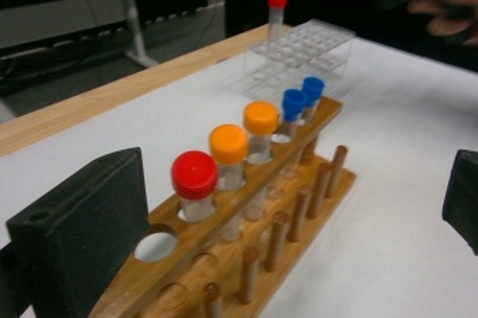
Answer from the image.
The object referred to as the blue cap near (293, 99) is roughly 22 mm long.
The distance separating the orange-capped tube near (229, 143) and the blue cap near (293, 99) is roughly 71 mm.
From the camera's viewpoint, the farther of the orange-capped tube near (229, 143) and the blue cap near (293, 99) is the blue cap.
The camera is separated from the wooden tube rack by 146 mm.
From the image, the width of the blue cap near (293, 99) is estimated at 15 mm.
